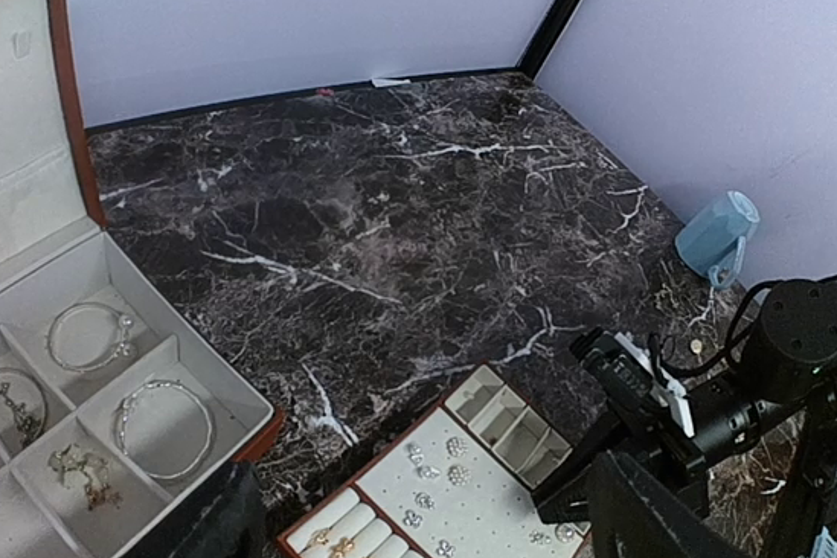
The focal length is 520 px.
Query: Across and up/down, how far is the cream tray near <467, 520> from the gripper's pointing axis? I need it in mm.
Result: 30 millimetres to the right / 217 millimetres down
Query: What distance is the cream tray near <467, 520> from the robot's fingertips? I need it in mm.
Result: 254 millimetres
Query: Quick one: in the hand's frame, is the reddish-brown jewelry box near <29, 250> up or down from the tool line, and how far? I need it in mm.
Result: 46 millimetres down
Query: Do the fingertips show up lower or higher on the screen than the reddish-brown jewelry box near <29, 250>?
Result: Lower
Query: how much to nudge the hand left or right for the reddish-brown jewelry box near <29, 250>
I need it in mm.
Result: 250 millimetres to the left
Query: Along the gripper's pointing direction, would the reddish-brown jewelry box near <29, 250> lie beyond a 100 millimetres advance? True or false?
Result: True
